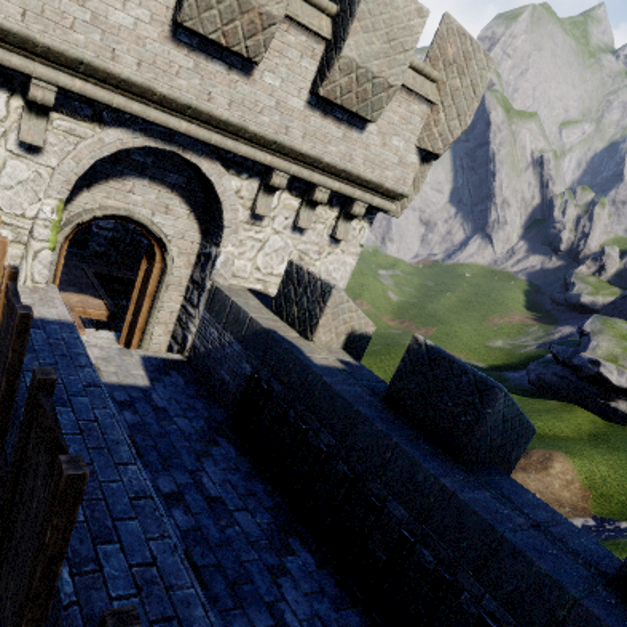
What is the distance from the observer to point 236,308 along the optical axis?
28.4 feet

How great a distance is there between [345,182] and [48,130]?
5268mm

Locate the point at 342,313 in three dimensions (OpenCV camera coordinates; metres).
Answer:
(0.40, 0.01, 8.15)

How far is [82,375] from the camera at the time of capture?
5629mm

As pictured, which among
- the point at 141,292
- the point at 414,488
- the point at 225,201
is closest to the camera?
the point at 414,488

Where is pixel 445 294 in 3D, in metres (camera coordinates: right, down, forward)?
(19.66, -2.76, 82.02)

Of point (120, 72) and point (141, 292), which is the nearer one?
point (120, 72)

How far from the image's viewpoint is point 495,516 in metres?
5.00

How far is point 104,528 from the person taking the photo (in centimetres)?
365

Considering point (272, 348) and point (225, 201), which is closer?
point (272, 348)

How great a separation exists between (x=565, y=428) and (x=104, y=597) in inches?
1714

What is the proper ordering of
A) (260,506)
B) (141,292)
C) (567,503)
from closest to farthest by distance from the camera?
(260,506), (141,292), (567,503)

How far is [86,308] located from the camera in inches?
449

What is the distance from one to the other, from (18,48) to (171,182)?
3289mm

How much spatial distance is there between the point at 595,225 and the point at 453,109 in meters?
86.1

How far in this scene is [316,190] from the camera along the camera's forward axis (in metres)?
9.72

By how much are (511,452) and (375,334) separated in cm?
6063

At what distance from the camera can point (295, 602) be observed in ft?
17.0

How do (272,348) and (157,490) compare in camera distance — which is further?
(272,348)

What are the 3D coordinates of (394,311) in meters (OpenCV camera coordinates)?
(11.36, -0.09, 77.23)

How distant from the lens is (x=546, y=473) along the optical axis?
115 ft

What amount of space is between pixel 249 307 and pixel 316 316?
4.36ft

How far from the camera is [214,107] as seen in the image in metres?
7.82
